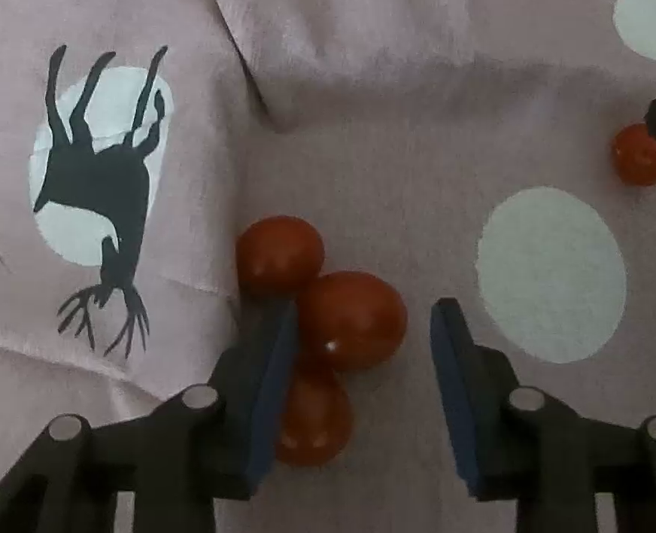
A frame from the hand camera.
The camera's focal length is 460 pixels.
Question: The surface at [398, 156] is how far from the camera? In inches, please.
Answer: Around 7 inches.

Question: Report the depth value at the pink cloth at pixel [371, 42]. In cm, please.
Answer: Around 15 centimetres.

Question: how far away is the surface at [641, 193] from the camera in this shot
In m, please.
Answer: Around 0.17 metres.

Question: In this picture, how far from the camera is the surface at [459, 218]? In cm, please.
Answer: Around 16 centimetres.

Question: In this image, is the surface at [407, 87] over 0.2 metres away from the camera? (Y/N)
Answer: N.

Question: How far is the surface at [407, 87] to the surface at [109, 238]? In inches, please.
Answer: Around 5 inches.

